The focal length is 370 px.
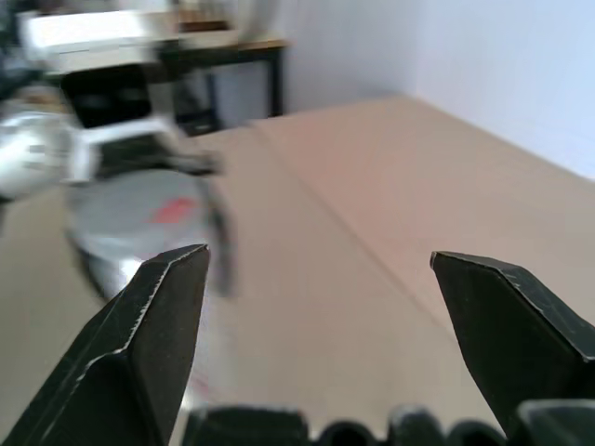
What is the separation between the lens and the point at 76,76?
150 mm

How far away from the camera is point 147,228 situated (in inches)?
5.48

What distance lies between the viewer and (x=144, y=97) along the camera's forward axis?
0.17 metres

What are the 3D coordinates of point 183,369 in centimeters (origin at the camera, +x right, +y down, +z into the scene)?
(-2.3, 3.1, 7.7)

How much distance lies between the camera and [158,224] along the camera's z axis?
0.14m

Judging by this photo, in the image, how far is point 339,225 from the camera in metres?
0.46

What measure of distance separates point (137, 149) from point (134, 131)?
1.3cm

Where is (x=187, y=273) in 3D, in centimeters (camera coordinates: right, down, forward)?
(-2.5, 1.2, 8.5)

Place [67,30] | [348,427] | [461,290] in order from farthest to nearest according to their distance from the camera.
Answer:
1. [67,30]
2. [461,290]
3. [348,427]

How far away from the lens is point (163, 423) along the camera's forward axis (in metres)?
0.07

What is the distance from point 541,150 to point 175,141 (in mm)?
625

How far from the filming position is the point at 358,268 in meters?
0.40

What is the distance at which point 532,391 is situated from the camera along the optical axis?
66mm

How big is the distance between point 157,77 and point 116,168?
0.149 feet

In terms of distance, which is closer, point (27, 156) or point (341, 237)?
point (27, 156)

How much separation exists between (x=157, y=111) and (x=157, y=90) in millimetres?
13

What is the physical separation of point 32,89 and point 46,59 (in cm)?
10.1

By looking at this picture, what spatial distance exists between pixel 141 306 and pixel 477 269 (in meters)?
0.07

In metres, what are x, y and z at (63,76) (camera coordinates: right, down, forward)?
(-0.094, -0.059, 0.149)

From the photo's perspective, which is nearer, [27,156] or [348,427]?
[348,427]

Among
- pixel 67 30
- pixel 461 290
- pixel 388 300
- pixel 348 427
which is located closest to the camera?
pixel 348 427

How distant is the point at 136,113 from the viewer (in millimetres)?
179

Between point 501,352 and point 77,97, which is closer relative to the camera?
point 501,352
